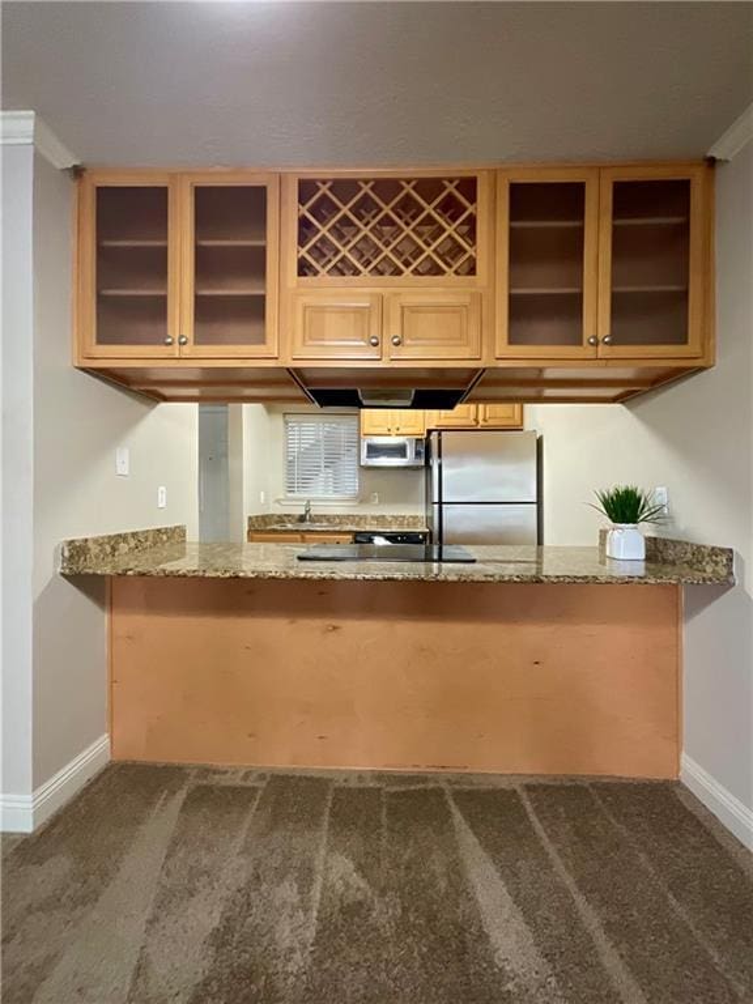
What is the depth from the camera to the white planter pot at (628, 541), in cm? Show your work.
Edge pixels: (606, 543), (645, 543)
True size across the line of sight ≈ 15.5 cm
Apparent size = 645 - 606 = 39 px
Focal length ≈ 490 px
Depth = focal length × true size / apparent size = 490 × 15.5 / 39 = 194.7 cm
